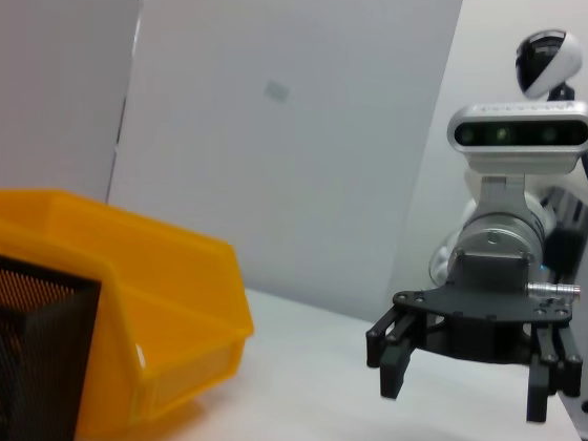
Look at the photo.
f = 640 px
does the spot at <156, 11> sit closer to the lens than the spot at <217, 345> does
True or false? False.
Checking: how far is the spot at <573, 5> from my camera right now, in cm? Around 236.1 centimeters.
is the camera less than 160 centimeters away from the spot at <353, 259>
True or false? True.
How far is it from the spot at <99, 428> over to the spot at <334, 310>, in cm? The distance is about 49.8 centimeters.
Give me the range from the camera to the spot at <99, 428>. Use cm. 38.3 centimeters or so.
